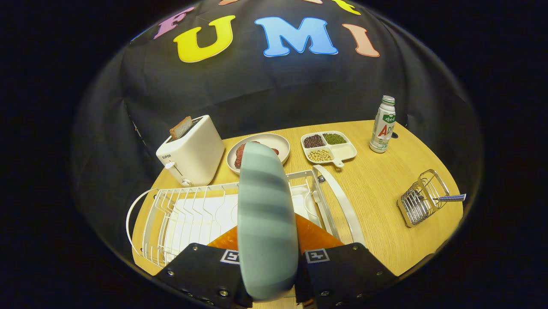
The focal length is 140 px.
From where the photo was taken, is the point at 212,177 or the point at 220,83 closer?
the point at 212,177

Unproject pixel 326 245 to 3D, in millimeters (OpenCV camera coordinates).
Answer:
(34, 68, 76)

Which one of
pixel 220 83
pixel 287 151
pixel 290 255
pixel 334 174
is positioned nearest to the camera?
pixel 290 255

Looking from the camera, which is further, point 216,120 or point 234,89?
point 216,120

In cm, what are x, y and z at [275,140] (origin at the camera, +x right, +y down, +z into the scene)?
(-0.8, -7.9, 48.9)

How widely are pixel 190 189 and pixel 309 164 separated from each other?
0.316m

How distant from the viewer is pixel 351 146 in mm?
394

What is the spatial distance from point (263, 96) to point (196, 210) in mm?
567

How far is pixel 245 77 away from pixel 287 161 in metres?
0.453

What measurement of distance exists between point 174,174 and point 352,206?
0.443 m

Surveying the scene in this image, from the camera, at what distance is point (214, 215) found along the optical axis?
0.278 meters

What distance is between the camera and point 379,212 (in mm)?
220

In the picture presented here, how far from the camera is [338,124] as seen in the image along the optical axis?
1.843ft

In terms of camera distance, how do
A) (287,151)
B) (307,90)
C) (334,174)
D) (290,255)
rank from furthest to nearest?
(307,90), (287,151), (334,174), (290,255)

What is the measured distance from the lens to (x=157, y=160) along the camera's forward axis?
0.646 m

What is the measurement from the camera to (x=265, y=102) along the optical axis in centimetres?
58.8

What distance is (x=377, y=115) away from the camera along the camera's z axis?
31.4 centimetres

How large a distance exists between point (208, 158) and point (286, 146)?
0.792ft

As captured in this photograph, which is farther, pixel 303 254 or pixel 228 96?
pixel 228 96

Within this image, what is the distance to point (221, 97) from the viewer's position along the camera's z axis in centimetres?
52.9

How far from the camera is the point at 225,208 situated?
11.49 inches

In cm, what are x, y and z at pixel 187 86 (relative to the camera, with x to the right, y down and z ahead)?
(-40.4, -38.0, 44.5)

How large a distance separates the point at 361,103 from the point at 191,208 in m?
0.904
